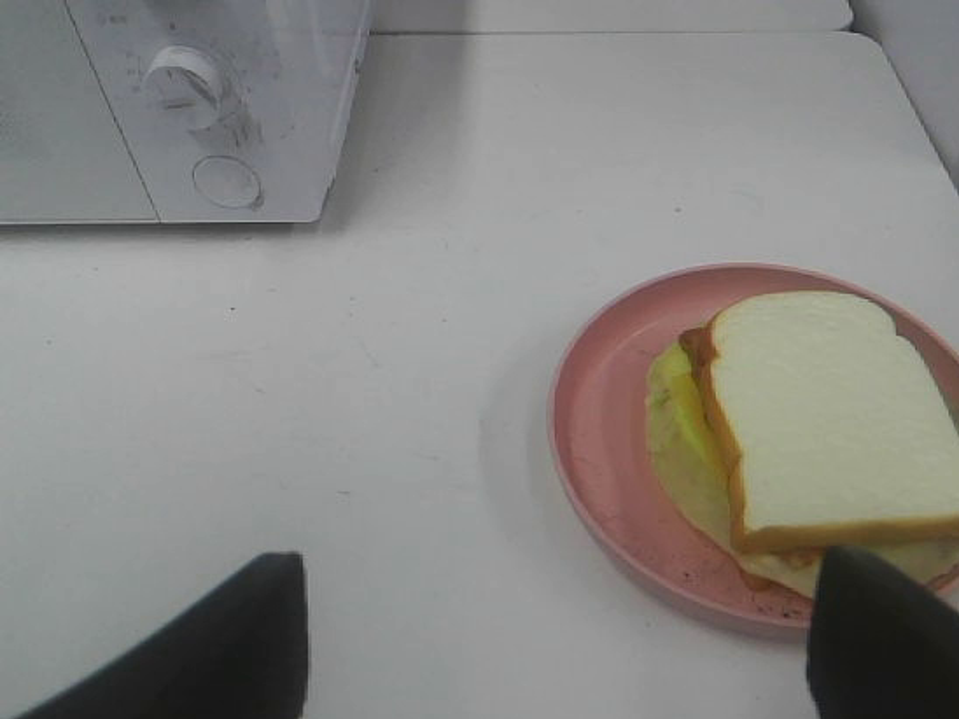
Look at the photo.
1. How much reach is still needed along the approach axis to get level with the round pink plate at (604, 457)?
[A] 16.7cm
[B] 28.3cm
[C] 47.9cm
[B] 28.3cm
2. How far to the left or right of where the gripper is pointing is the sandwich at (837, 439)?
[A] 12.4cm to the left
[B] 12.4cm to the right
[B] 12.4cm to the right
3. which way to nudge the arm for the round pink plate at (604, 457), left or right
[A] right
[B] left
[A] right
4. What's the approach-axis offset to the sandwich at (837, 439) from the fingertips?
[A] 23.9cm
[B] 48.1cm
[A] 23.9cm
